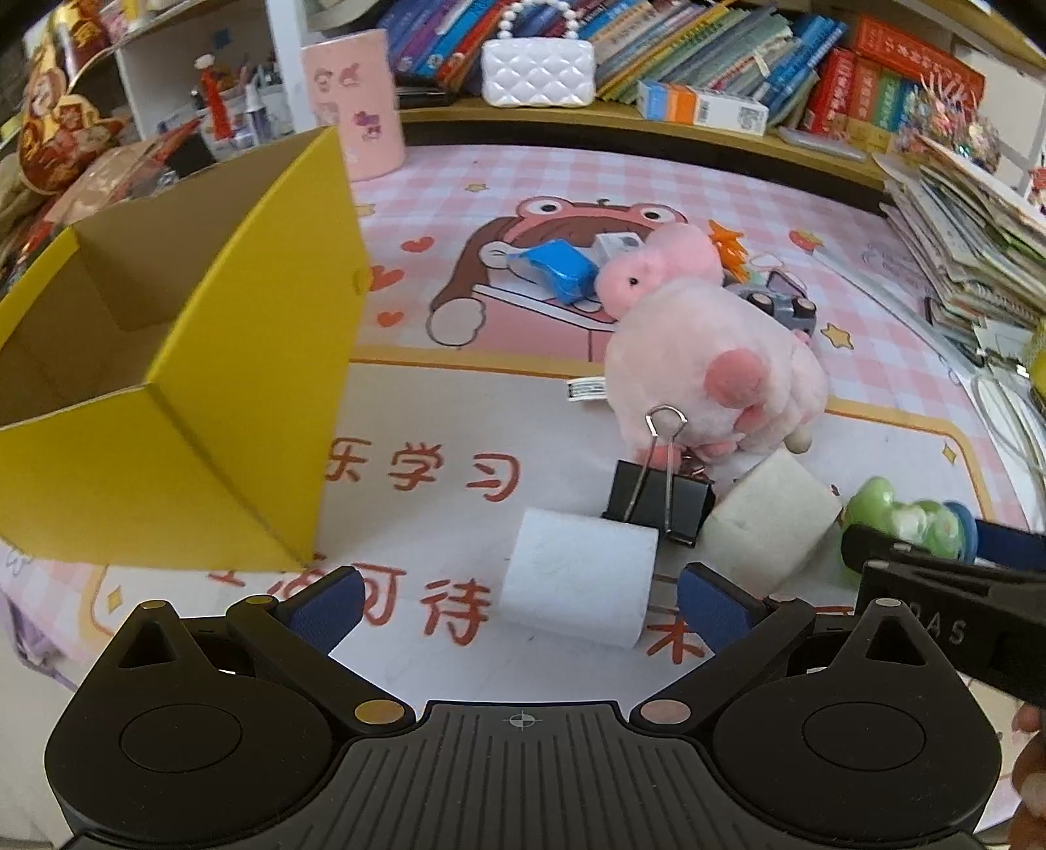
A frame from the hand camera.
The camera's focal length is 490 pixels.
Taking error as where the robot ended minus where it should be, in image x increasing rightward: if it should be at the pink printed cylinder located at (x=350, y=81) but ended at the white block located at (x=579, y=577), is the error negative or positive? Positive
If your gaze crosses the photo side to side and lands on the white block located at (x=579, y=577) earlier than the pink printed cylinder located at (x=350, y=81), which edge is it heading toward, left or right? Left
With view-space z negative in front of the camera, would the white block located at (x=579, y=577) or the pink printed cylinder located at (x=350, y=81) have a z of smaller magnitude? Answer the white block located at (x=579, y=577) or the pink printed cylinder located at (x=350, y=81). The white block
If one arm comes in from the left edge of the photo and another from the right, which arm is nearer to the yellow cardboard box located at (x=176, y=340), left or right? Left
If you guide a person facing the camera toward the yellow cardboard box located at (x=176, y=340) by clock directions, with 12 straight ahead, is it closer to 9 o'clock or 3 o'clock? 3 o'clock
